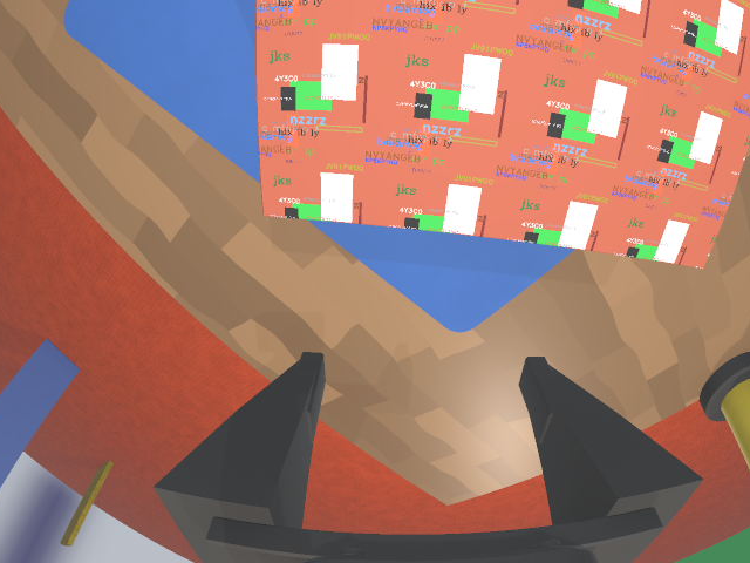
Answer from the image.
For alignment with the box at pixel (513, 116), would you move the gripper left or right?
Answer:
right
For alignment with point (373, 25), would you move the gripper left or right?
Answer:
left
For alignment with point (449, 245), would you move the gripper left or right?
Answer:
right
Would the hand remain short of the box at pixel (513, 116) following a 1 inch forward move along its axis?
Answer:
yes
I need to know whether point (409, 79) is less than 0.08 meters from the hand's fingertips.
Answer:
no
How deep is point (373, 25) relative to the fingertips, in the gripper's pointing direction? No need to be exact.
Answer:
about 6 centimeters
